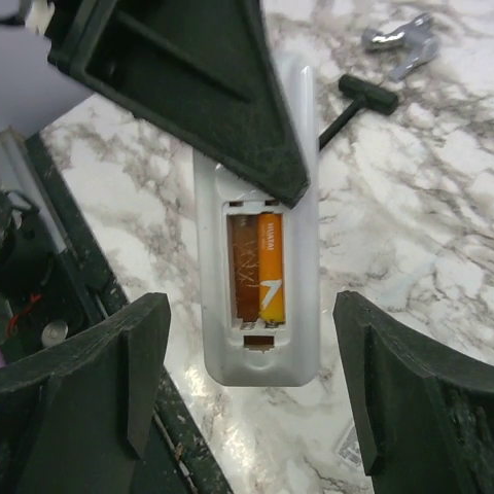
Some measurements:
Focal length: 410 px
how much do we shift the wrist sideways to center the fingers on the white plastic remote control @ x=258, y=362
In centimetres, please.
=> right 0.2 cm
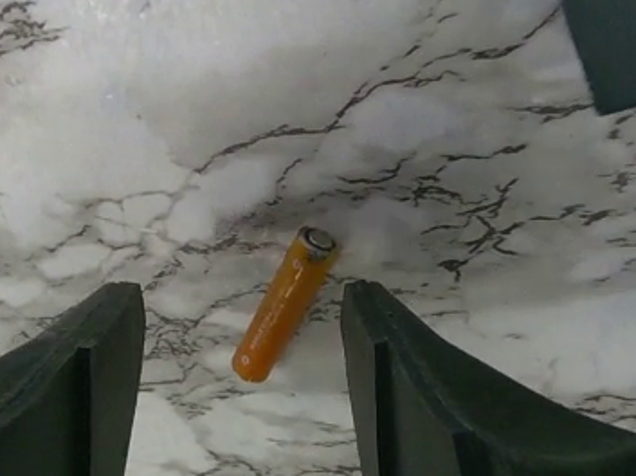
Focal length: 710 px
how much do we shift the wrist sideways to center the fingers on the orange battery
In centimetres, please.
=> right 0.9 cm
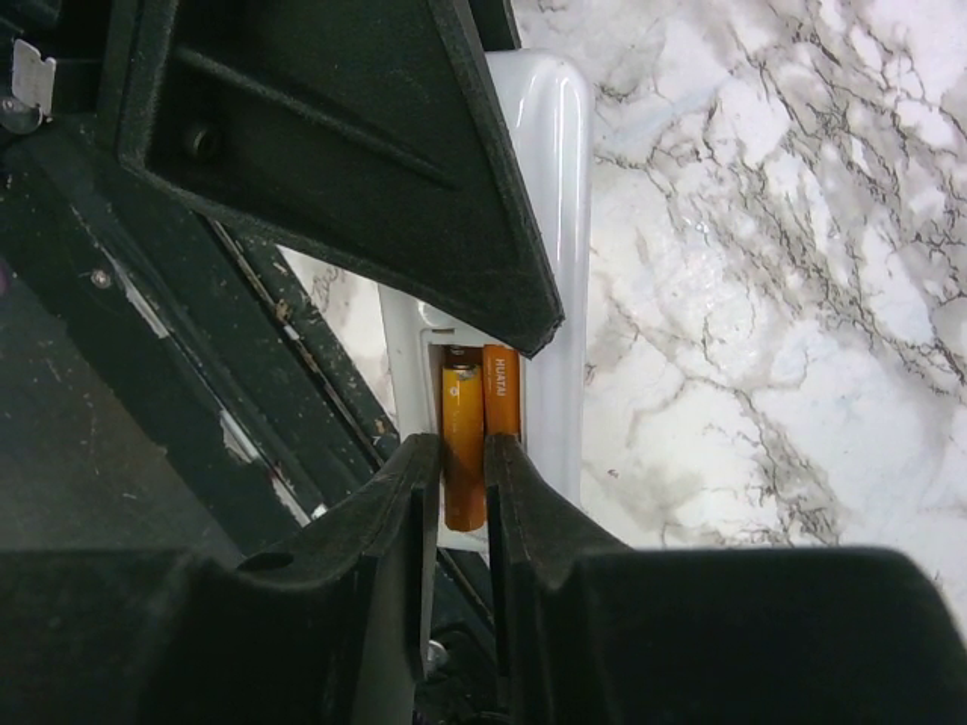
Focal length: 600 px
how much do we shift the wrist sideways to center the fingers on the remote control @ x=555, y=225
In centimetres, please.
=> right 2.0 cm
